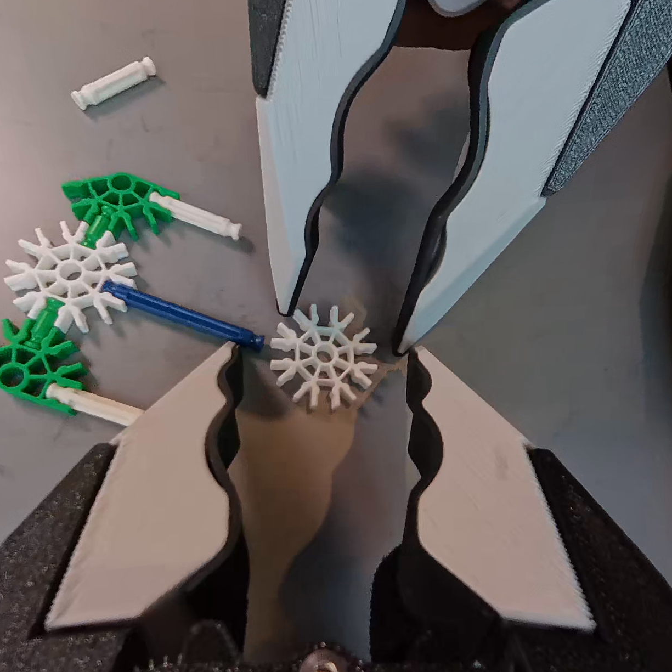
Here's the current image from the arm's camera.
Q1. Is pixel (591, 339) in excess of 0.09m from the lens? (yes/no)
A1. yes

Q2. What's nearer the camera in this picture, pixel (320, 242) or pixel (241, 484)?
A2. pixel (241, 484)

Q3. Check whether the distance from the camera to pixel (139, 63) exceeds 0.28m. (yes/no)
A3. no

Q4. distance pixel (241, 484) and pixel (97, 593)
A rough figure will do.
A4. around 0.08m

